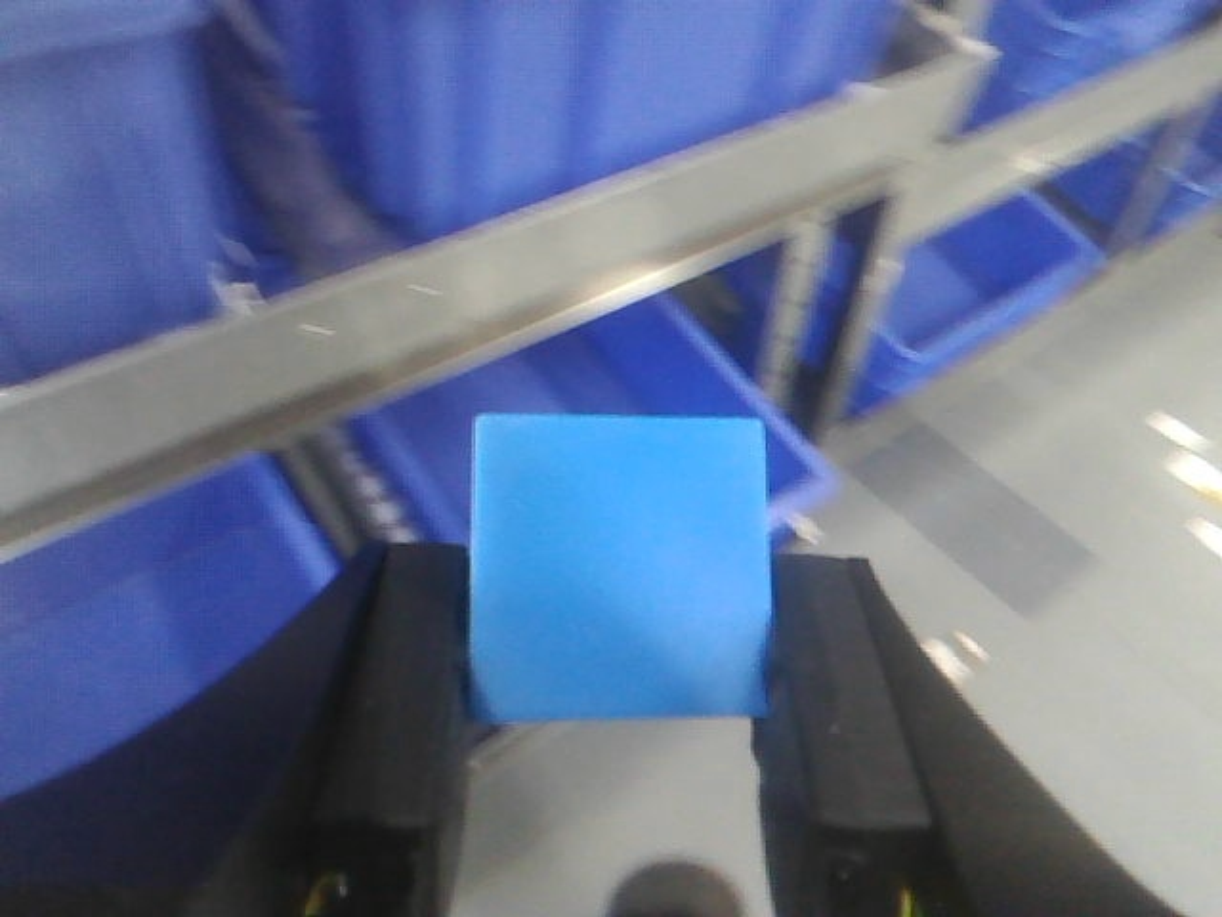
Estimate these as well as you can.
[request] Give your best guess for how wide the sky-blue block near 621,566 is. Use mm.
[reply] 37 mm
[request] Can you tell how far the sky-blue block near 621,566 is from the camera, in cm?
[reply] 11.7 cm
